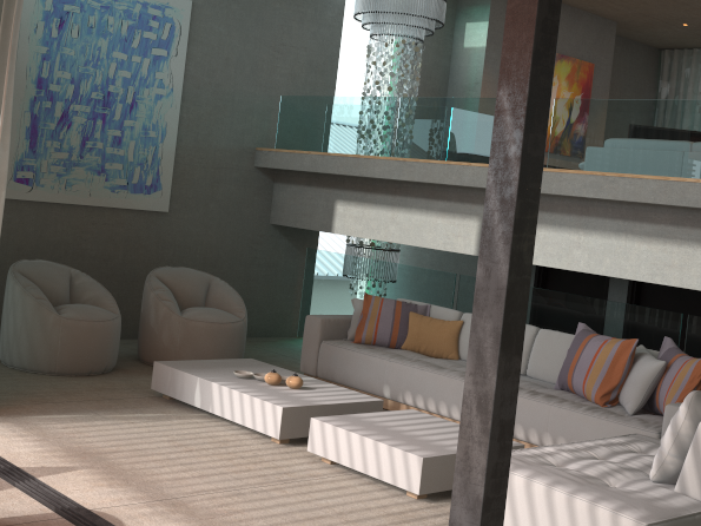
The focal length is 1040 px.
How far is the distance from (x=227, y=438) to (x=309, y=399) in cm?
60

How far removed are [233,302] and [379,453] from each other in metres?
3.48

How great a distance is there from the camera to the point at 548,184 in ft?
26.5

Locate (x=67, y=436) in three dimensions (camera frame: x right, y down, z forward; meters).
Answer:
(-1.66, 1.02, 6.13)

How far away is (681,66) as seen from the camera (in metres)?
15.5

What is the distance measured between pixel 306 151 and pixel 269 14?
1587 millimetres

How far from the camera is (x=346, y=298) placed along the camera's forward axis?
1075cm

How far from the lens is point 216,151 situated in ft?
33.7

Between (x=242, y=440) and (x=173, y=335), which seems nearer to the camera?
(x=242, y=440)

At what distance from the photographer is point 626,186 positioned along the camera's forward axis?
7.59 m

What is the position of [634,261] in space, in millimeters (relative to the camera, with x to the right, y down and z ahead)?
(2106, -20, 7856)

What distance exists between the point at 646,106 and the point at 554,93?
5.53m

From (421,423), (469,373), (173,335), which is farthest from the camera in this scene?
(173,335)

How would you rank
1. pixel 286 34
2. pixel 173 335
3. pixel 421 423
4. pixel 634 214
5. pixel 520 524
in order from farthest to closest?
pixel 286 34 > pixel 173 335 > pixel 634 214 > pixel 421 423 > pixel 520 524

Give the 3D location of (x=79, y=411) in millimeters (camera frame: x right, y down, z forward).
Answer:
(-1766, 960, 6799)

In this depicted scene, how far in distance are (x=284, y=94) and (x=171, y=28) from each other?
156 cm

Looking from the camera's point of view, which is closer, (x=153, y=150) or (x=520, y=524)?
(x=520, y=524)

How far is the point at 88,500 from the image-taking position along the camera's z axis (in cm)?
504

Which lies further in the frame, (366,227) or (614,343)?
(366,227)

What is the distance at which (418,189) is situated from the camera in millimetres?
9409

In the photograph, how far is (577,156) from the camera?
8129 millimetres

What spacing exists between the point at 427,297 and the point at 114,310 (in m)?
3.09

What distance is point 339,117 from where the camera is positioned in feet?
33.0
